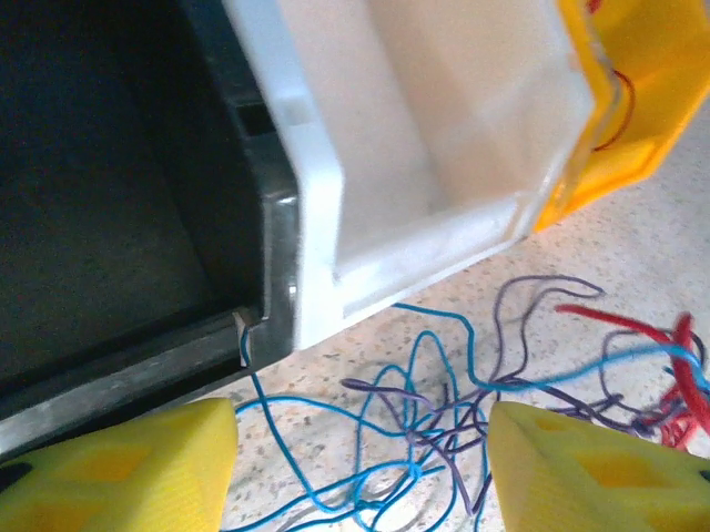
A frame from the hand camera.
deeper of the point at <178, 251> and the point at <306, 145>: The point at <178, 251>.
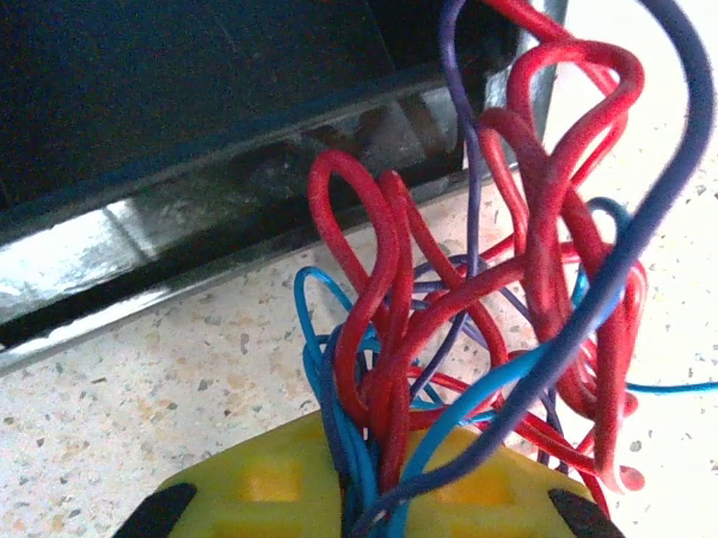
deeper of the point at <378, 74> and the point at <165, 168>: The point at <378, 74>.
